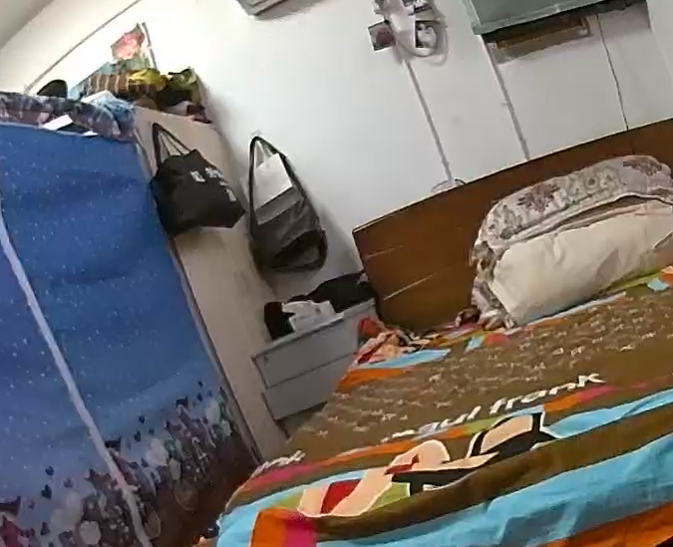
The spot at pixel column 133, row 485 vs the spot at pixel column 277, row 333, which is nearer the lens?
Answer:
the spot at pixel column 133, row 485
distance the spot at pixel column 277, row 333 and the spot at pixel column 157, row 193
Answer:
0.80 m
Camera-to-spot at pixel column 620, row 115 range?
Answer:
2.34 m
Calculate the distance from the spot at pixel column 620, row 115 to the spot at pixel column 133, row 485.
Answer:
2.25 m
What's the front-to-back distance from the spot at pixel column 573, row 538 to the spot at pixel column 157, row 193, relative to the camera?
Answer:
1.63 m
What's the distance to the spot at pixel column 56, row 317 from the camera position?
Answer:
1.43 m
